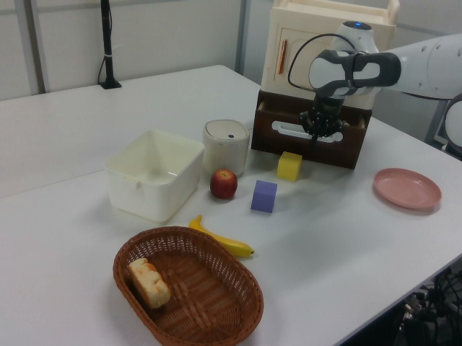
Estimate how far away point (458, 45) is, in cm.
70.6
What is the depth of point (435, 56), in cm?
73.7
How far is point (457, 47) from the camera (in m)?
0.70
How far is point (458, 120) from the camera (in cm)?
63.7
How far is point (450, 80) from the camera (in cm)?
71.6
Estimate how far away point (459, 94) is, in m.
0.73
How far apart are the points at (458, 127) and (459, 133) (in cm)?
0.9
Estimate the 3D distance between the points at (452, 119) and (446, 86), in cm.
11.0
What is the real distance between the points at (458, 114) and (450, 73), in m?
0.11
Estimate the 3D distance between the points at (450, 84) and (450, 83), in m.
0.003
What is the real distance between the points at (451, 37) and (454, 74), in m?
0.07
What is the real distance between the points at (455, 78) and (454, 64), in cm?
2.3
